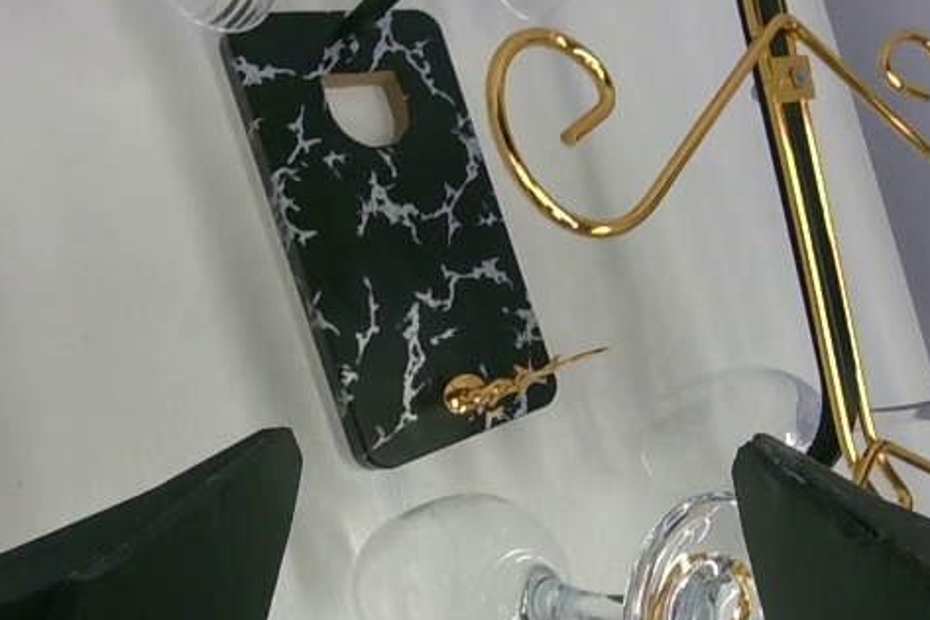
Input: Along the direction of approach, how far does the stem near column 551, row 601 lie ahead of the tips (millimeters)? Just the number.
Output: 28
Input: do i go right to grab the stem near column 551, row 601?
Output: Yes
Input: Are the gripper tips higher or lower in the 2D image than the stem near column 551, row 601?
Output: Higher
